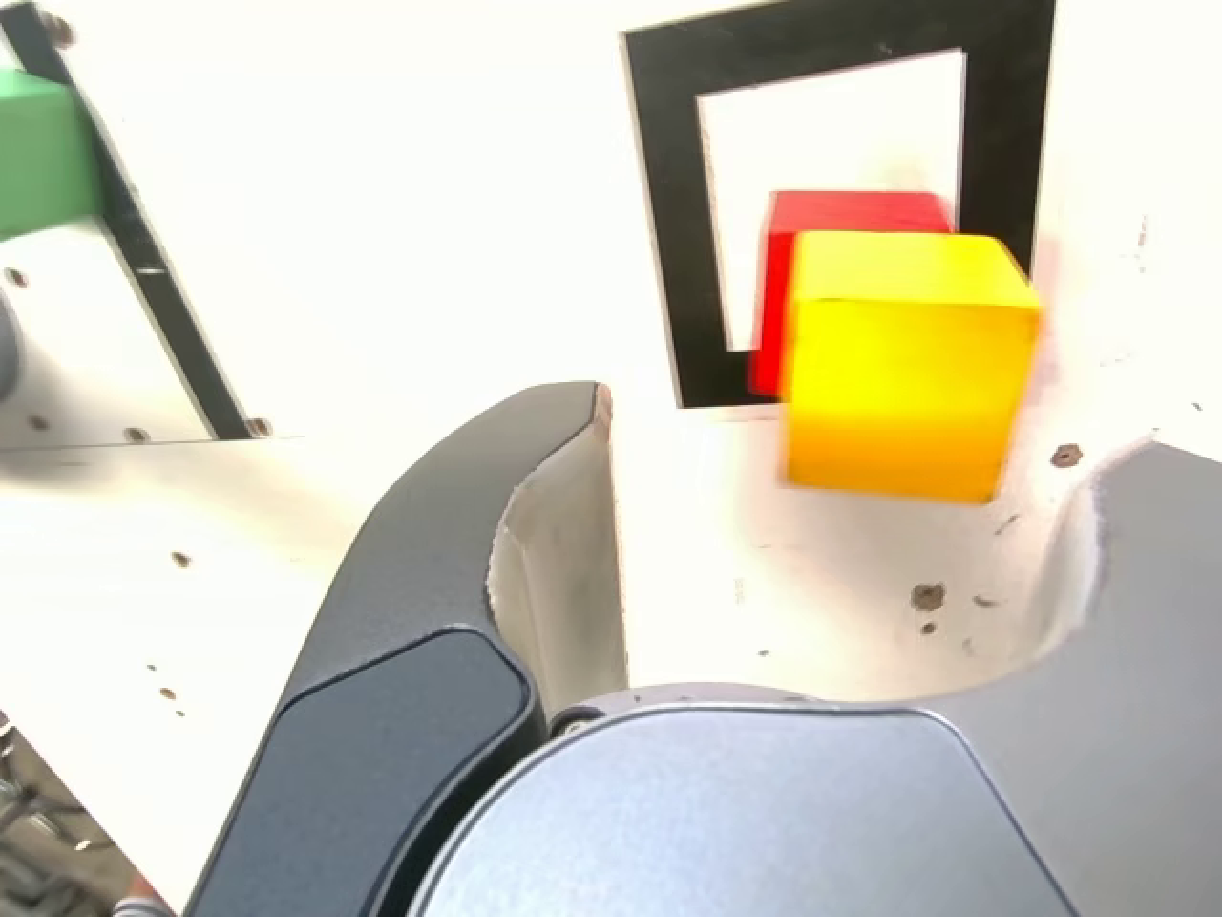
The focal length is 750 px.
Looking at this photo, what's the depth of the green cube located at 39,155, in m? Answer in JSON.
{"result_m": 0.225}
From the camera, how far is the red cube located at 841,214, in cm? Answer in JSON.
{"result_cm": 17.2}
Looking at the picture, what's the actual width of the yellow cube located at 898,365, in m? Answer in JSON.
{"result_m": 0.040}
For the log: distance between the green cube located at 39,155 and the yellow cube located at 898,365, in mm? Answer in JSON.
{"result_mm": 255}
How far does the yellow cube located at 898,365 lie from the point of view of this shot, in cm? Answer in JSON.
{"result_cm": 12.6}
